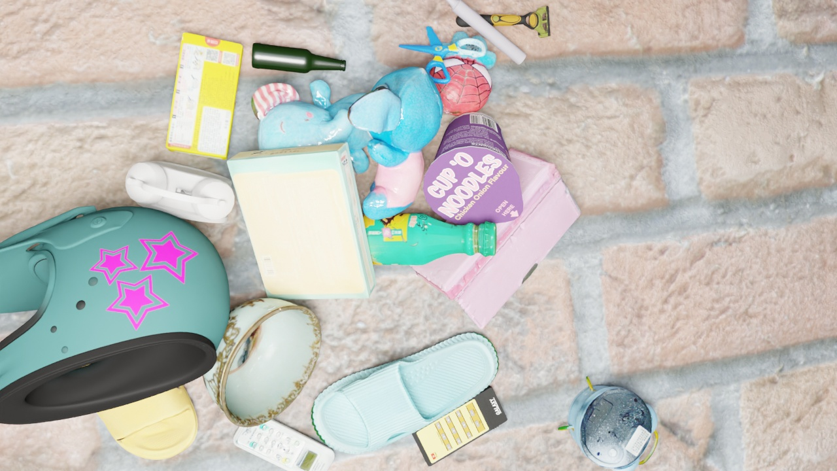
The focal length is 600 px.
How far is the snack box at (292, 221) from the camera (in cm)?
73.8
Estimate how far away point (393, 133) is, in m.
0.696
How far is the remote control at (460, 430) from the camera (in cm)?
86.3
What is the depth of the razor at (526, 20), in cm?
87.4
